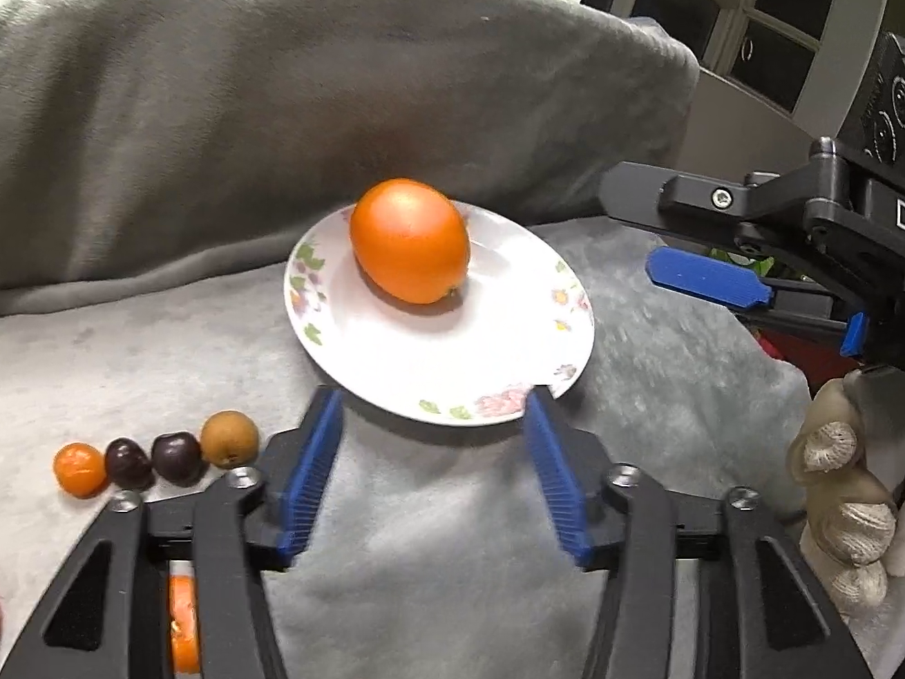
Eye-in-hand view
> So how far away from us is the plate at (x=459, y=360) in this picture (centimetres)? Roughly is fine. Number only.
24
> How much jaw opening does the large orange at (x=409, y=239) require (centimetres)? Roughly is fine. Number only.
6
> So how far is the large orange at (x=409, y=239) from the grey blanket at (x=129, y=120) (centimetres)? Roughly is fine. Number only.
17
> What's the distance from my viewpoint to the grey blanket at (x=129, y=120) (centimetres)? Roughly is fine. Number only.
17
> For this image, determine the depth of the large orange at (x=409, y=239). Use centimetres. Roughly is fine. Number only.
22
